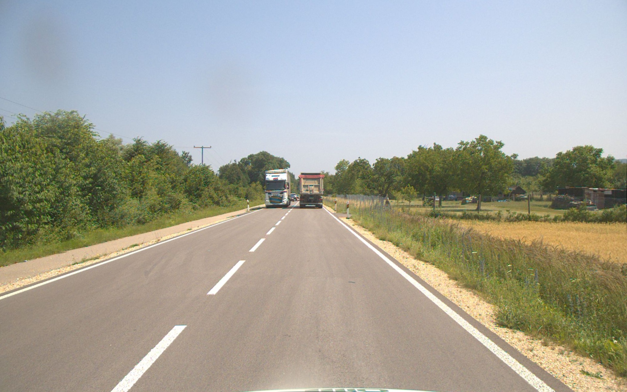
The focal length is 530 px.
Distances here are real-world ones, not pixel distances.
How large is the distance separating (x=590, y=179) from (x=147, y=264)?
70.3m

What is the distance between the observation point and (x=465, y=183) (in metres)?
64.5

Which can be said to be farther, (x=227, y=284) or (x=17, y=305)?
(x=227, y=284)

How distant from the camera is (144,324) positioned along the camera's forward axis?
20.4 feet

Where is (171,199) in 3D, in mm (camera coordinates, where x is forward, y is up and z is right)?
(37683, -439, -10476)

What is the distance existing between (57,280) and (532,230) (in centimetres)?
2249

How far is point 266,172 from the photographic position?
209 feet

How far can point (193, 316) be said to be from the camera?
6666mm

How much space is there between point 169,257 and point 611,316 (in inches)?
397

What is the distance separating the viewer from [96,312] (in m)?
6.98

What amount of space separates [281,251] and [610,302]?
8.85m

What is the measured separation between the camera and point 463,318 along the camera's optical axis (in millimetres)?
6625

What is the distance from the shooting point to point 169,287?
28.8 feet

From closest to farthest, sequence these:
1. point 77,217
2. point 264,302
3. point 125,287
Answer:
point 264,302 < point 125,287 < point 77,217

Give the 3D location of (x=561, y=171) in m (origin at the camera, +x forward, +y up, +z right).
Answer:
(73.01, 2.74, 33.62)

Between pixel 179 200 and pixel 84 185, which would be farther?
pixel 179 200

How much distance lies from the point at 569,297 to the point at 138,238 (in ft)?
61.3

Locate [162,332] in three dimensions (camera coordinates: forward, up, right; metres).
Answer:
(5.99, -1.51, -1.78)

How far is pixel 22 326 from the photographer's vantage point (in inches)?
255

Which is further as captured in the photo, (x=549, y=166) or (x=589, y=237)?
(x=549, y=166)

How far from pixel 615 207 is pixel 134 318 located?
115 ft

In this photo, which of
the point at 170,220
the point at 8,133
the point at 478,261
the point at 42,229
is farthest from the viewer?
the point at 170,220

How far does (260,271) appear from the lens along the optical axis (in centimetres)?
1037
